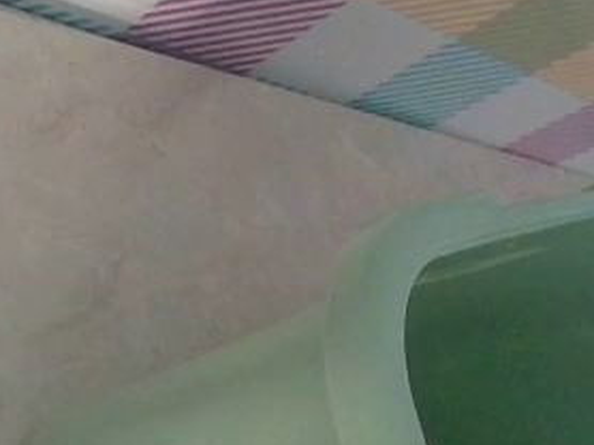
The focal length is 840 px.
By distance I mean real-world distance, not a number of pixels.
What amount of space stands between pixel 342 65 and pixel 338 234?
102mm

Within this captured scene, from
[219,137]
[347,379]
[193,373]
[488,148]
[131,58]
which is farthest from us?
[488,148]

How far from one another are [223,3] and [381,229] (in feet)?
0.892

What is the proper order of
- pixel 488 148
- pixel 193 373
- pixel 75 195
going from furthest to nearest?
pixel 488 148, pixel 75 195, pixel 193 373

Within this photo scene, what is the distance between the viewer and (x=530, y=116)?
25.10 inches

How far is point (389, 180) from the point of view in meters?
0.553

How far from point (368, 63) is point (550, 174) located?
0.926ft

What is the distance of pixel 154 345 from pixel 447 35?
10.10 inches

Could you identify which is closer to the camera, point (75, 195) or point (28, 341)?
point (28, 341)

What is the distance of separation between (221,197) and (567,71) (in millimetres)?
274

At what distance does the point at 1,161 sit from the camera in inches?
13.50

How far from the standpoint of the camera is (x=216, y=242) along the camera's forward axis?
0.420m

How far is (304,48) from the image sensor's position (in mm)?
485

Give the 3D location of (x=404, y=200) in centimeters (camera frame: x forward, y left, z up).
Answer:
(55.8, -6.9, 1.5)

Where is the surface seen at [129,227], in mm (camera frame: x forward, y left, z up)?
(382, 78, -2)

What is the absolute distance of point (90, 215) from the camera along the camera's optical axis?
369 mm

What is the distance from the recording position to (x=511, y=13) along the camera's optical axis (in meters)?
0.492

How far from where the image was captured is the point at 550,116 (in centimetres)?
64.4

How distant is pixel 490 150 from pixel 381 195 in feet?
0.543

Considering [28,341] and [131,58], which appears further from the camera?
[131,58]

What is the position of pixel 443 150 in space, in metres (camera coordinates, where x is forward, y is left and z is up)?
(0.616, -0.103, 0.051)

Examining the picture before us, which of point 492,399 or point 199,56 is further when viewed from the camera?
point 199,56

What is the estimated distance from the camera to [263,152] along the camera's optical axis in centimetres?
47.0
